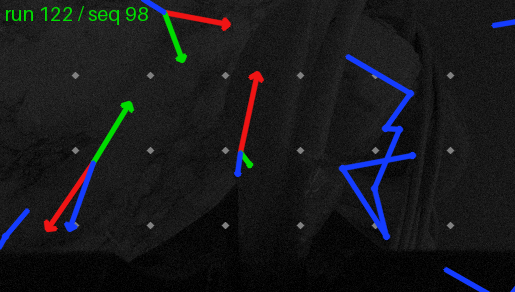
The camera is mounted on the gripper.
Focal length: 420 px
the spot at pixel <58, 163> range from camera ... 31.0 centimeters
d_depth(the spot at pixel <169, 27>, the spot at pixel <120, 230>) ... 6.3 centimeters
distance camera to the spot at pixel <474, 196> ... 74.7 centimeters
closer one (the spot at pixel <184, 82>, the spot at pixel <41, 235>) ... The spot at pixel <41, 235>
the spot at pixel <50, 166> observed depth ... 30.6 centimeters
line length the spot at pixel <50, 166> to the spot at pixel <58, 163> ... 0.6 centimeters
